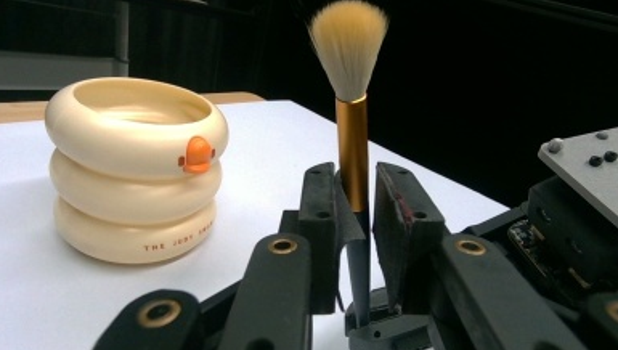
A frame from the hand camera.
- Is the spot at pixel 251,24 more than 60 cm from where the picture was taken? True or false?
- True
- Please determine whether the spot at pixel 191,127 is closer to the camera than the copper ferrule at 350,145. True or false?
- False
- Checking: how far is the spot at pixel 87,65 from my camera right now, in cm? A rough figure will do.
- 149 cm
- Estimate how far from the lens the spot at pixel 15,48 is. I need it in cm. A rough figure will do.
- 130 cm
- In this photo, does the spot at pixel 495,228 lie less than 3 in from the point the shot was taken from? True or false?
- False
